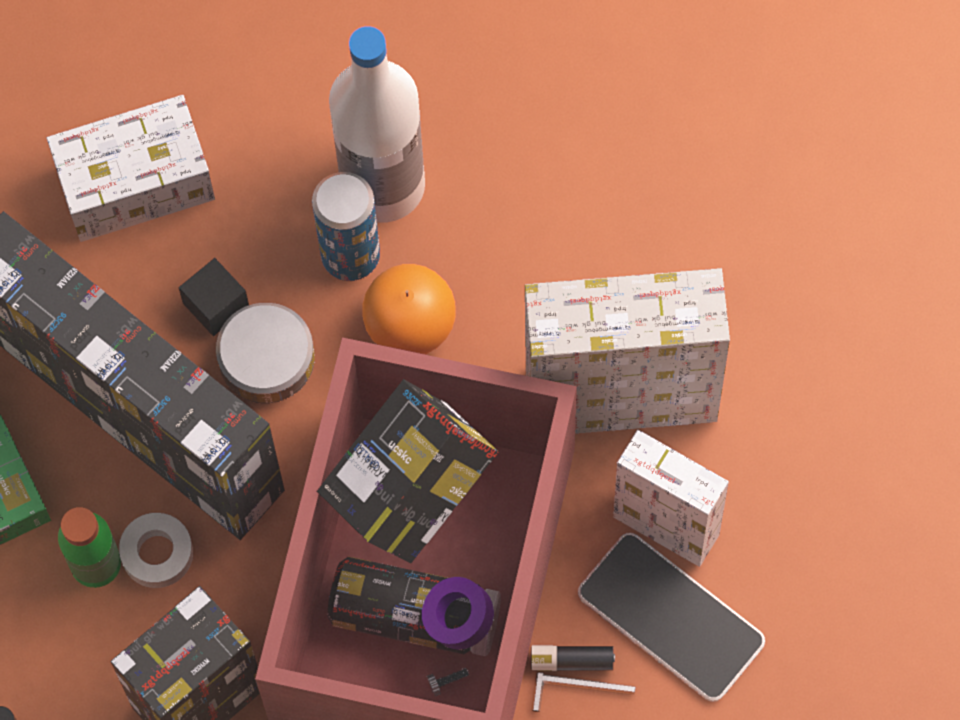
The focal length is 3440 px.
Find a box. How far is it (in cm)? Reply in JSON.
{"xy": [135, 384], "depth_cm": 284.1}
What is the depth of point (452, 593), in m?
2.881
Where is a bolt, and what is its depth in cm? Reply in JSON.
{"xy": [445, 680], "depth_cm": 293.0}
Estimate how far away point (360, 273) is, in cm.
305.2
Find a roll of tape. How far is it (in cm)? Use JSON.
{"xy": [143, 533], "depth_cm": 297.4}
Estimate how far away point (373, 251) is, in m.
3.030
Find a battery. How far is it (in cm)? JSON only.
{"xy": [573, 658], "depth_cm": 292.9}
